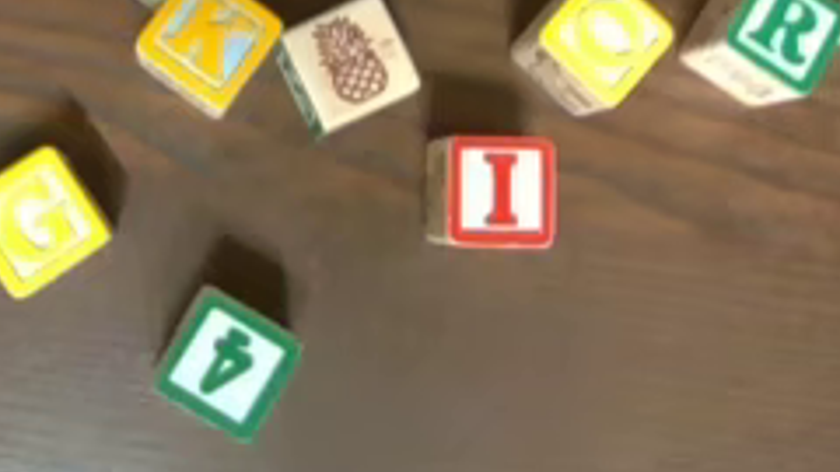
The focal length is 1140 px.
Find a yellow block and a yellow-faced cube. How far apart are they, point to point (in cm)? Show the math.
Yellow block: pixel (610, 33), depth ≈ 32.0 cm
Yellow-faced cube: pixel (36, 222), depth ≈ 29.9 cm
Gap across the image ≈ 16.4 cm
Depth gap = 32.0 − 29.9 = 2.1 cm
Total distance = √(gap across the image² + depth gap²) = √(16.4² + 2.1²) = 16.5 cm
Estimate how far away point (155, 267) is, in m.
0.330
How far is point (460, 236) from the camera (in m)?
0.309
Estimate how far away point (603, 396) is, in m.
0.337
